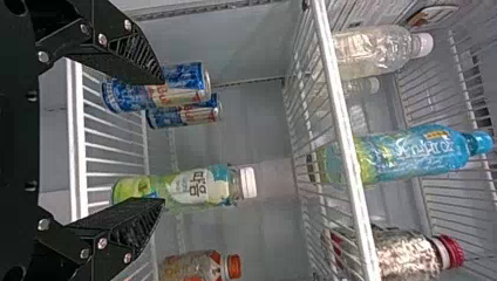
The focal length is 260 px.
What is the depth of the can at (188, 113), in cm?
47.7
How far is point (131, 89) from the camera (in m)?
0.323
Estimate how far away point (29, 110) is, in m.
0.087
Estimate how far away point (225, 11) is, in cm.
34.1
